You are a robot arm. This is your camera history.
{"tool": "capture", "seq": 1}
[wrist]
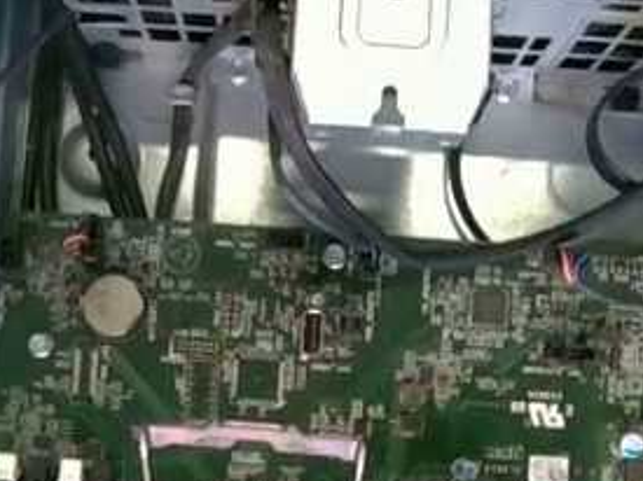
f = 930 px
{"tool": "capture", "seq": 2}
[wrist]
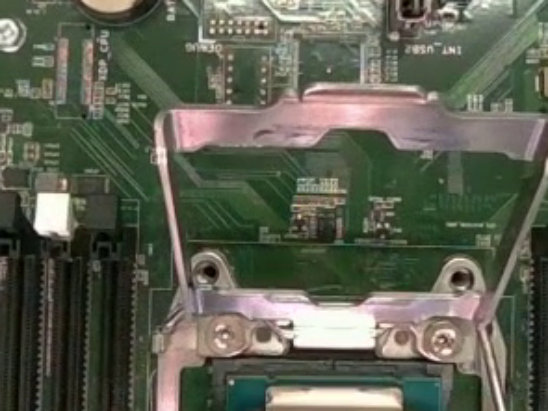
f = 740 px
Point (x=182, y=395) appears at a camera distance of 16.1 centimeters.
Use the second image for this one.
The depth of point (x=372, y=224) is 16.3 centimeters.
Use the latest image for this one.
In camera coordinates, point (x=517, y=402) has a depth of 16.0 centimeters.
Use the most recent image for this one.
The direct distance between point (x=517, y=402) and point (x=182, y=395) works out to 7.2 centimeters.
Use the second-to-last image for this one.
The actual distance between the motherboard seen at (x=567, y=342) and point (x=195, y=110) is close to 15.0 centimeters.
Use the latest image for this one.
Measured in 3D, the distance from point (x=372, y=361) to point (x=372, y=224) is 3.0 centimeters.
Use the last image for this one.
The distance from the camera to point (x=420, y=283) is 16.3 centimeters.
